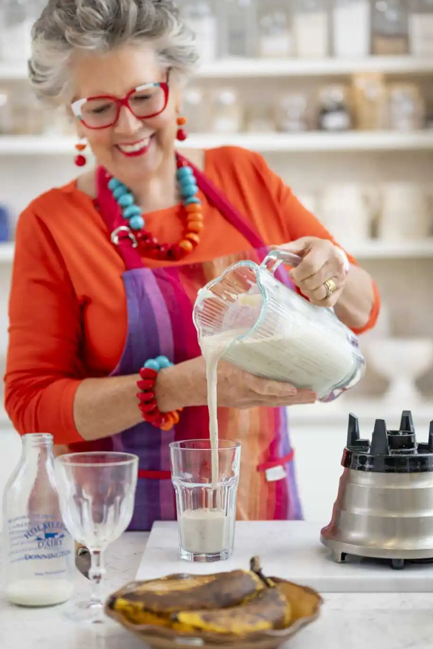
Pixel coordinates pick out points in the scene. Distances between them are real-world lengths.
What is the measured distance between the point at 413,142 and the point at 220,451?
212 cm

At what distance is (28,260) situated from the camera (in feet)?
5.12

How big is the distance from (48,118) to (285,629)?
97.9 inches

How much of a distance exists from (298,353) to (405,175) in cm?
219

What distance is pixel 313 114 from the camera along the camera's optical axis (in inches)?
126

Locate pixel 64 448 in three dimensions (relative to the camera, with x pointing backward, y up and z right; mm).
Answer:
(-1609, -218, -267)

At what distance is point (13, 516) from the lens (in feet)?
3.34

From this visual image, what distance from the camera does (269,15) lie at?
9.93ft

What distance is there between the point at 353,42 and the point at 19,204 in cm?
126

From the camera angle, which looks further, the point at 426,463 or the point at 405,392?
the point at 405,392

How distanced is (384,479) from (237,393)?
0.89ft

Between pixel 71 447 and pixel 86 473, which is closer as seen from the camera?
pixel 86 473

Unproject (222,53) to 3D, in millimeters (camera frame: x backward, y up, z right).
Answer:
(-3043, 902, 19)

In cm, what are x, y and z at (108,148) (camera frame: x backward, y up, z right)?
(-155, 30, -18)

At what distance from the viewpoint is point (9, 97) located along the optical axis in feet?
10.2

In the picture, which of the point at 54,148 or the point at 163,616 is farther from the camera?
the point at 54,148

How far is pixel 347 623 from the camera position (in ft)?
3.17

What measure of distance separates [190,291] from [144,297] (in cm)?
8

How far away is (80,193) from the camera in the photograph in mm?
1645

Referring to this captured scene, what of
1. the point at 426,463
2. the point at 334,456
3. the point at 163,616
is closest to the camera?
the point at 163,616

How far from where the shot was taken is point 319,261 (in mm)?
1266

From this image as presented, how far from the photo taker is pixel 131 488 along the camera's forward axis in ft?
3.12

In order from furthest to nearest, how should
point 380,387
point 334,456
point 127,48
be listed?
point 380,387
point 334,456
point 127,48
